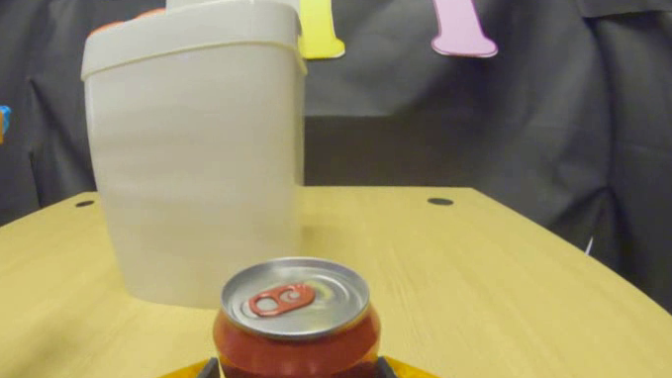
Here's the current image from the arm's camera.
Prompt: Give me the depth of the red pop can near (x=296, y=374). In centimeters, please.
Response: The distance from the camera to the red pop can near (x=296, y=374) comes out to 8.7 centimeters.

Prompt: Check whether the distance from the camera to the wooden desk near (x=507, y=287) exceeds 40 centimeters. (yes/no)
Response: no

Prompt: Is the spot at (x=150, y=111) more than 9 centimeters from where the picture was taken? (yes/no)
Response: yes

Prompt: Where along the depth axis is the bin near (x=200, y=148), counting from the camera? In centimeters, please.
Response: The camera sees the bin near (x=200, y=148) at a depth of 22.1 centimeters.

